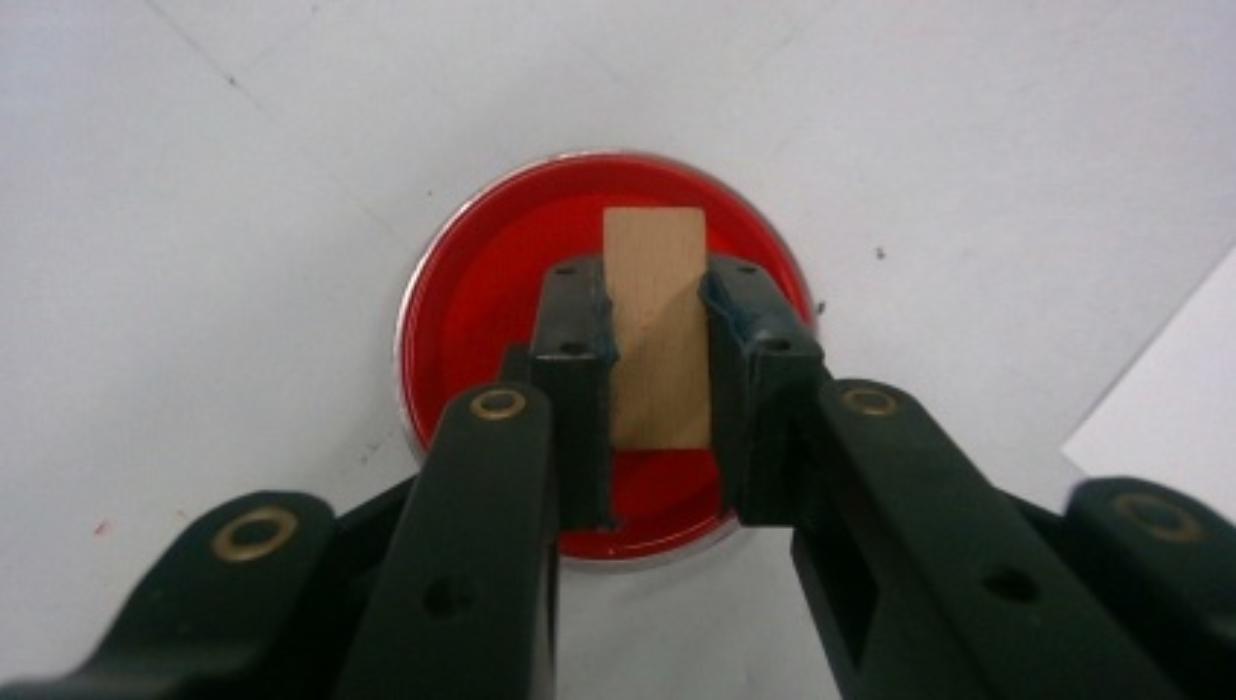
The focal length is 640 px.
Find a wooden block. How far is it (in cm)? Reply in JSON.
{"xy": [654, 237], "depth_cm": 10.1}
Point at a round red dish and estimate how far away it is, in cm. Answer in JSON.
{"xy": [526, 226], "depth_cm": 12.2}
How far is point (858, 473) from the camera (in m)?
0.066
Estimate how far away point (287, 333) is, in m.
0.130
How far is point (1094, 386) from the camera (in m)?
0.131
